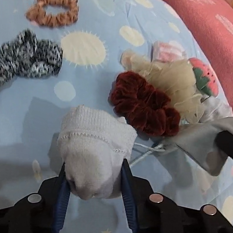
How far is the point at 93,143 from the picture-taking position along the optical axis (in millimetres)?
101

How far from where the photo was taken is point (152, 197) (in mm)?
79

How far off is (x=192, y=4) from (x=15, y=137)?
533 millimetres

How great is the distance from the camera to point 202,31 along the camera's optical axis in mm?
427

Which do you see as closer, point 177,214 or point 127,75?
point 177,214

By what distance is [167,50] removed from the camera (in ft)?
0.844

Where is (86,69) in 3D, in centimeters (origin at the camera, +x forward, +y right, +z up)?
(20.8, -3.5, 5.6)

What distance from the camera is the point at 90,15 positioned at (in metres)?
0.253

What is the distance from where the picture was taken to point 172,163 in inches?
8.29

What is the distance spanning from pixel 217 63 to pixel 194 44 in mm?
131

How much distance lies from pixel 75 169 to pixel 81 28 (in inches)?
8.19

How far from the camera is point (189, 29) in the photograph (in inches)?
17.71

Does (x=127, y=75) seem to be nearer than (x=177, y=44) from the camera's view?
Yes

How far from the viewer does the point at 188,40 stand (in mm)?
361

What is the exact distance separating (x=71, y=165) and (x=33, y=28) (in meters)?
0.197

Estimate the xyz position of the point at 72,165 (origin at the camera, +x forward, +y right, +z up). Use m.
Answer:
(0.096, -0.024, -0.027)

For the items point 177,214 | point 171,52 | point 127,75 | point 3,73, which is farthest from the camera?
point 171,52
